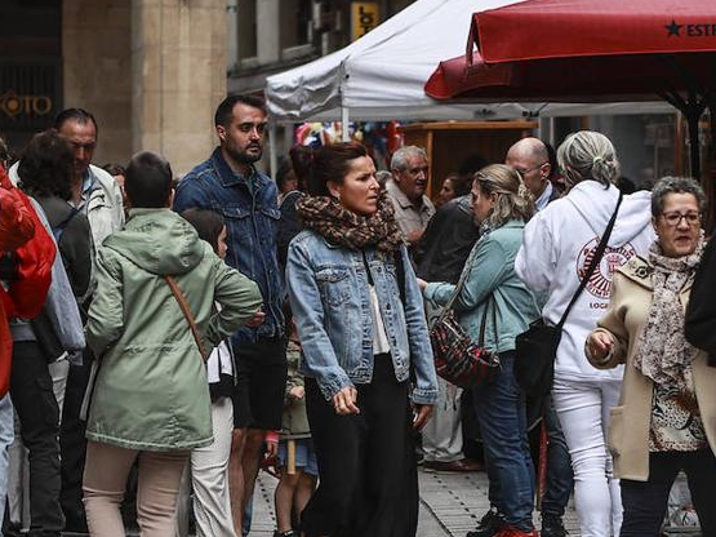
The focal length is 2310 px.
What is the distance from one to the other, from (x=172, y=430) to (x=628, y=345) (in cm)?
175

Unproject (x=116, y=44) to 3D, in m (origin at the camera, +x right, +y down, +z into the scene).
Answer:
(-3.02, -2.81, 29.22)

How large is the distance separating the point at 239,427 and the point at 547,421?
183 cm

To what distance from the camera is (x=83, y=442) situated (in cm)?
1147

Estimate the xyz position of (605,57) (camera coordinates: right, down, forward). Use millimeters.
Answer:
(1279, -1091, 11891)

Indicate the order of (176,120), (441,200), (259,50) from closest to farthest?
1. (441,200)
2. (176,120)
3. (259,50)

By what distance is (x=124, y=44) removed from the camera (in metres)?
29.2

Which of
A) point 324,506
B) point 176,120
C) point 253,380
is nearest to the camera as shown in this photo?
point 324,506

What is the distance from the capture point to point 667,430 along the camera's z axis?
315 inches

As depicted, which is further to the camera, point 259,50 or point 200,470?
point 259,50

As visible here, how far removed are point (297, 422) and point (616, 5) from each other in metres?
2.38

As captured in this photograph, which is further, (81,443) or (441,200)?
(441,200)

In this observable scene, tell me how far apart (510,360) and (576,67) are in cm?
169

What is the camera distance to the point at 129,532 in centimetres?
1143

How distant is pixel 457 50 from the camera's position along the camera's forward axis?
15.4 metres

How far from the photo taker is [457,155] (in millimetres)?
19455

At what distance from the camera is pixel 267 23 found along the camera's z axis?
43.4 metres

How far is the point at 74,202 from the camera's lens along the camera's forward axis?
11014mm

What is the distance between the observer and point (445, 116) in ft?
57.5

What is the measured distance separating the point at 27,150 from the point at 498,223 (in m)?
2.37

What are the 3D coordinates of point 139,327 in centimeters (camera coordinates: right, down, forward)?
(-82, 22, 881)

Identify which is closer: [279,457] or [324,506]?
[324,506]

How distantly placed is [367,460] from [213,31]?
59.8ft
